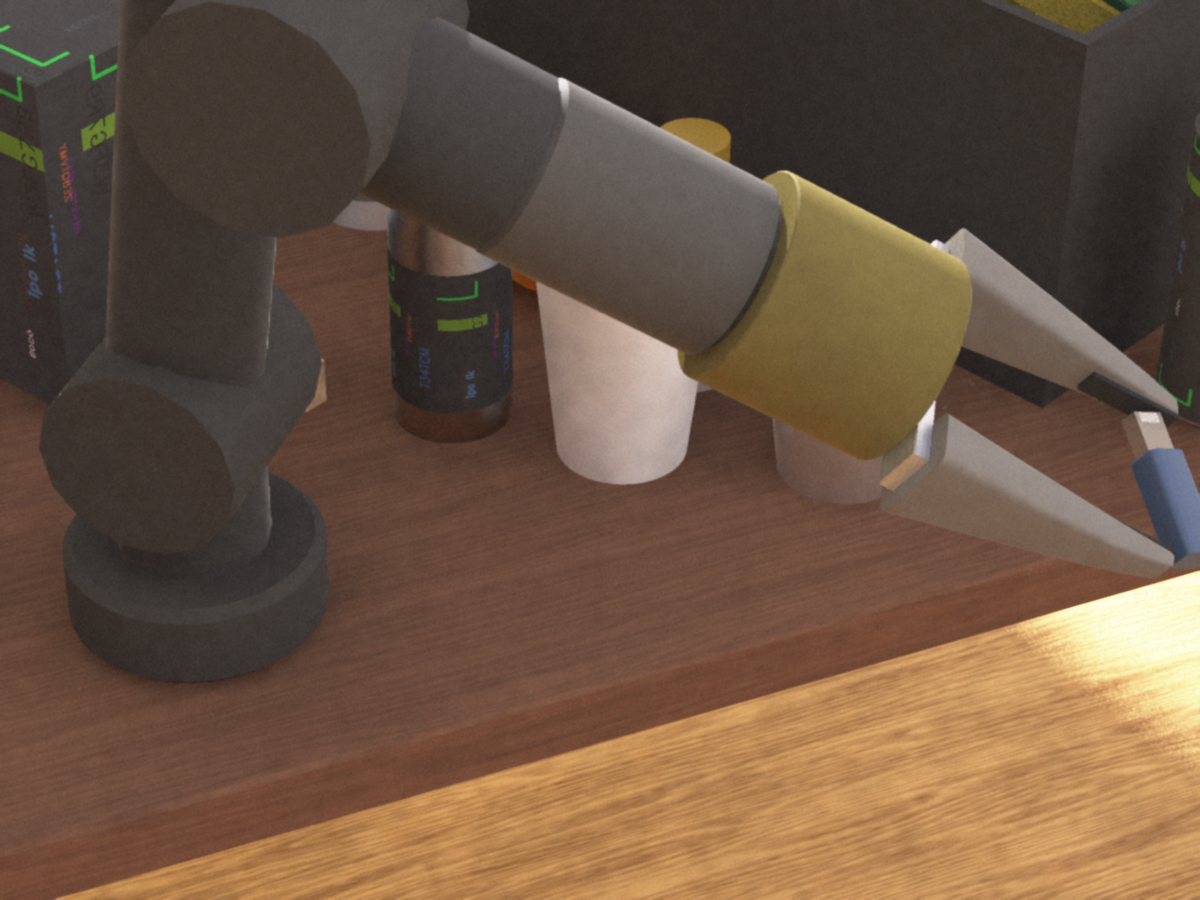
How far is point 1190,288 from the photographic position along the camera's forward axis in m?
1.195

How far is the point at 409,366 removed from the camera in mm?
1199

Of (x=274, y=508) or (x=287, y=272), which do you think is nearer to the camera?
(x=274, y=508)

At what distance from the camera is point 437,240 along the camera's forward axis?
3.800ft

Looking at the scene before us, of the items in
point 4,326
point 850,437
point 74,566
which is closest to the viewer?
point 850,437

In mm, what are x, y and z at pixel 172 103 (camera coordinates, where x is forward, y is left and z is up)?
(837, 120, 97)

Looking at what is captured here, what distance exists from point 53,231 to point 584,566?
24.7cm

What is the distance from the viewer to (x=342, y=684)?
1.094 m

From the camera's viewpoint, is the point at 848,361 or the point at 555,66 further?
the point at 555,66

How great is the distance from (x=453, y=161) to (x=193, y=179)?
0.074 meters

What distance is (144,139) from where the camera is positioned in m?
0.848

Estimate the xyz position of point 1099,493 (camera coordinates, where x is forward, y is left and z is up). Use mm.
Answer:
(1193, -199, -17)

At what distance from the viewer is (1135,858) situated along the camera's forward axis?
195.5cm

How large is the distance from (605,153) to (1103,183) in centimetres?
38.5

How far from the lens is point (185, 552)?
1.078 m

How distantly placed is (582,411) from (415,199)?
0.320 m

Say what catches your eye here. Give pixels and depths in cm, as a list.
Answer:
- plug [1165, 487]: 95.5 cm

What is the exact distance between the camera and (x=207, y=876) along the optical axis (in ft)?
6.331
